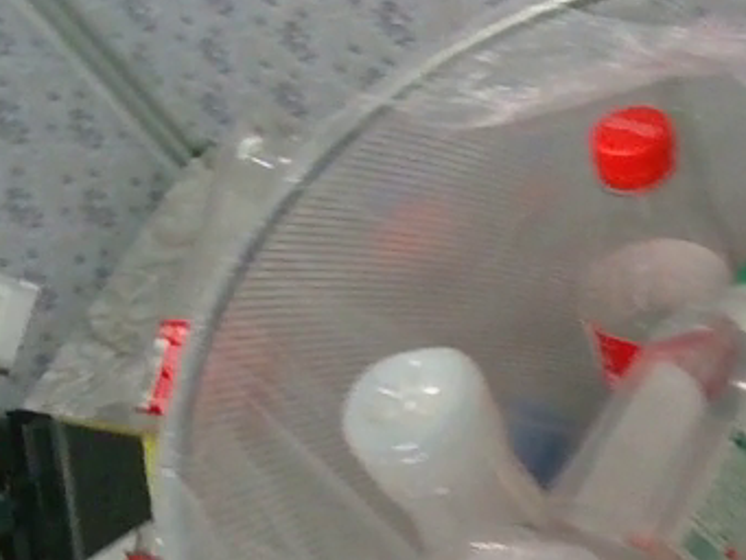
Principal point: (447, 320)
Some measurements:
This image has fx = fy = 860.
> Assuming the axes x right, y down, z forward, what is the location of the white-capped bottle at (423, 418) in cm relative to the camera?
(-0.8, 3.5, 30.6)
